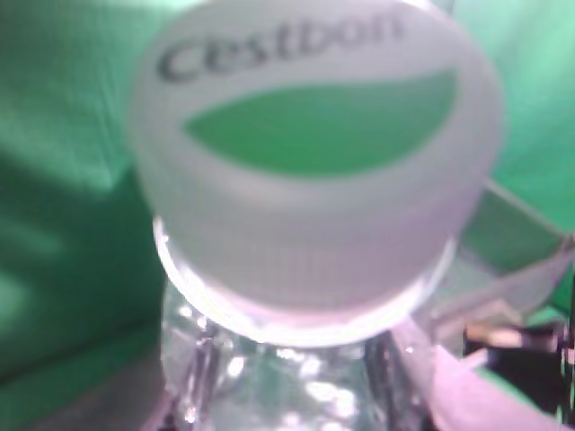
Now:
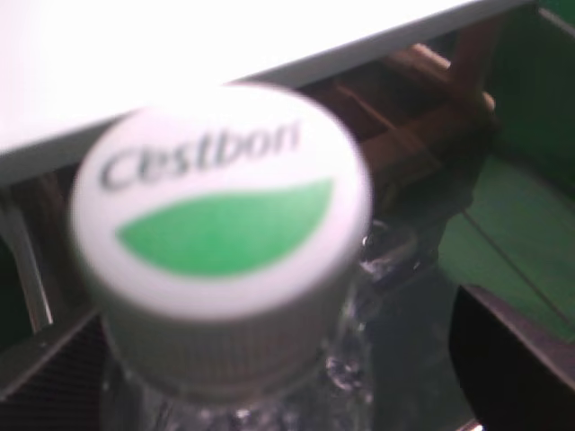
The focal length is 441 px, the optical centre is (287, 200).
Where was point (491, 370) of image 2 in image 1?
on the gripper
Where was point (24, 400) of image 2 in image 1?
on the gripper
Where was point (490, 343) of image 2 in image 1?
on the gripper
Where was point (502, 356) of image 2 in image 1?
on the gripper
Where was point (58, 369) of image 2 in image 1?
on the gripper
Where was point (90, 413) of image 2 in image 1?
on the gripper
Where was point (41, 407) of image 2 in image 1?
on the gripper
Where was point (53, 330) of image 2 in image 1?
on the gripper
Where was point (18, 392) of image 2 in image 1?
on the gripper
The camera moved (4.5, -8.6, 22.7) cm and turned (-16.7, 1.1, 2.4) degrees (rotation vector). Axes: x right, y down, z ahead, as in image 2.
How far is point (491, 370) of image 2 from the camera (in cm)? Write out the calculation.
Same point in image 1: it moves with the camera, so can't triangulate
Depth ~ 9.9 cm
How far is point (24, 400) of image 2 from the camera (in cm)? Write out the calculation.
Same point in image 1: it moves with the camera, so can't triangulate
Depth ~ 7.3 cm
